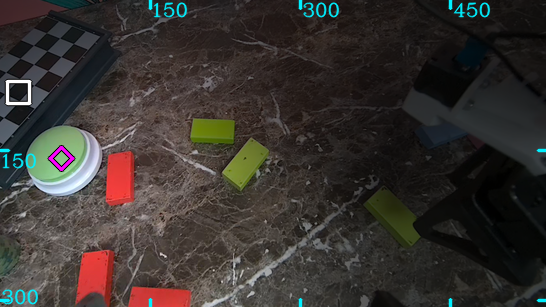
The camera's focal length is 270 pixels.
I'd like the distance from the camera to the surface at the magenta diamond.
13.0 in
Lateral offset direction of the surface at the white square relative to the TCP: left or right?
Left
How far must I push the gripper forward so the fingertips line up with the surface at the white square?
12.0 in
